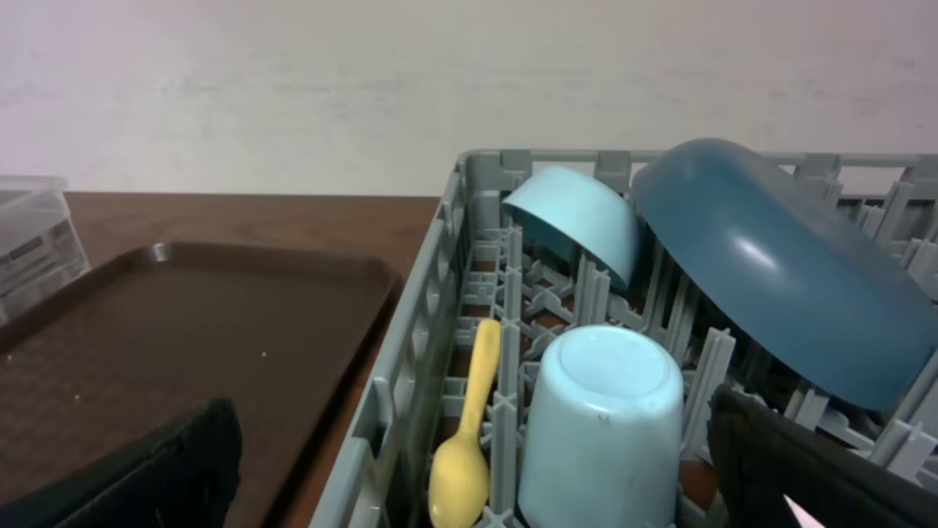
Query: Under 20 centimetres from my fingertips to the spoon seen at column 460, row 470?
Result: yep
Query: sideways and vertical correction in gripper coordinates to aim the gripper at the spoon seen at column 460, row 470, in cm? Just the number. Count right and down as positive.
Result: [-0.2, 12.7]
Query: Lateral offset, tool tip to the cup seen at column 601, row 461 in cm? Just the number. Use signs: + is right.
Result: 5.3
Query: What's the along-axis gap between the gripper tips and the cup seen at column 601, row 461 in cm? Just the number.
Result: 6.3
